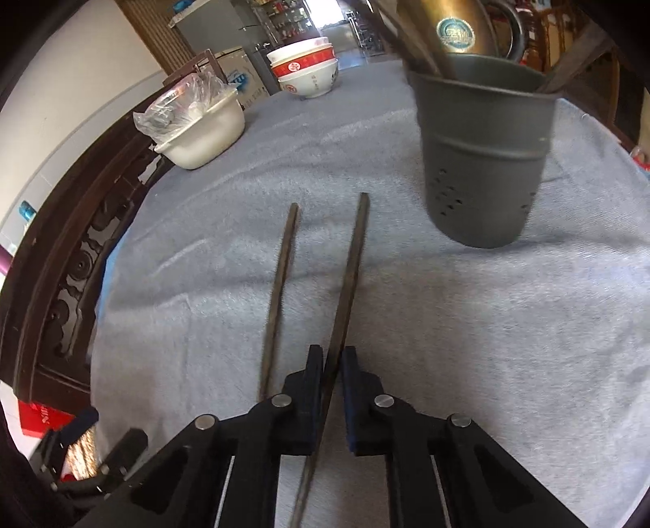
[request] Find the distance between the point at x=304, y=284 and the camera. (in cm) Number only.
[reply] 15.6
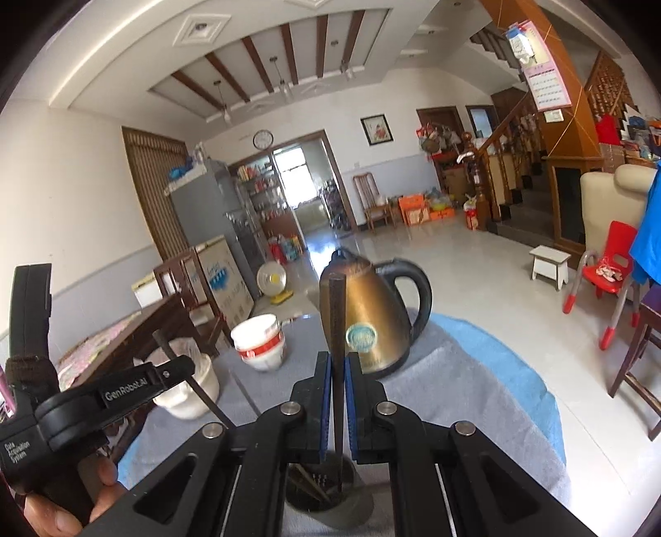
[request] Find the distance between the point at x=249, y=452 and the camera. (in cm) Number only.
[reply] 5.6
